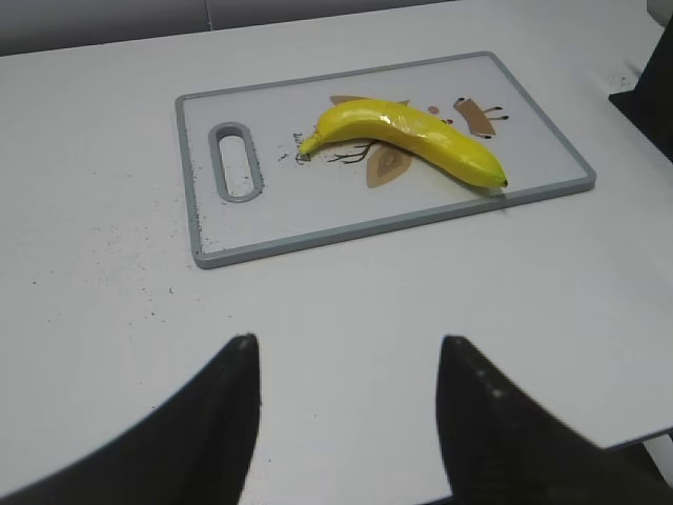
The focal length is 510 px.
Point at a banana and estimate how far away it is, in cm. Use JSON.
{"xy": [401, 125], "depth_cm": 45.3}
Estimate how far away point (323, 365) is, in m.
0.346
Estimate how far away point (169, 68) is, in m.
0.571
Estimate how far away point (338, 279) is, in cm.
39.1
